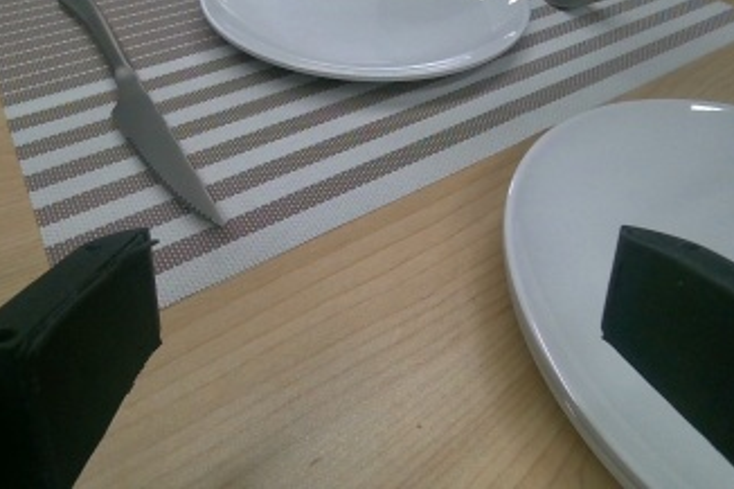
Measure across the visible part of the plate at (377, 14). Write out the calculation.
Real span ~ 18.6 cm
Edges: (206, 14), (527, 14)
Span in pixels = 527 - 206 = 321 px
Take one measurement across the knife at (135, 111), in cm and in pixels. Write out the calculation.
Real span ~ 2.1 cm
Edges: (115, 124), (152, 102)
Span in pixels = sqrt((152 - 115)**2 + (124 - 102)**2) = 43 px
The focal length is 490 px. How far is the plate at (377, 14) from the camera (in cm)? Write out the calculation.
Distance from the camera = focal length * real span / span in pixels = 490 * 18.6 / 321 = 28.4 cm
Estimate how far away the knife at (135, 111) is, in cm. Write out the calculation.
Distance from the camera = focal length * real span / span in pixels = 490 * 2.1 / 43 = 23.9 cm
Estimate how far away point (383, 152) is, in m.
0.229
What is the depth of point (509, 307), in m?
0.178
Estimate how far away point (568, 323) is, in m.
0.162
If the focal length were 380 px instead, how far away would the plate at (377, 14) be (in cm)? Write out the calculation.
Distance from the camera = focal length * real span / span in pixels = 380 * 18.6 / 321 = 22.0 cm
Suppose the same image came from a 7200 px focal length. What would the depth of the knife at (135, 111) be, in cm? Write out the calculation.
Distance from the camera = focal length * real span / span in pixels = 7200 * 2.1 / 43 = 351.6 cm
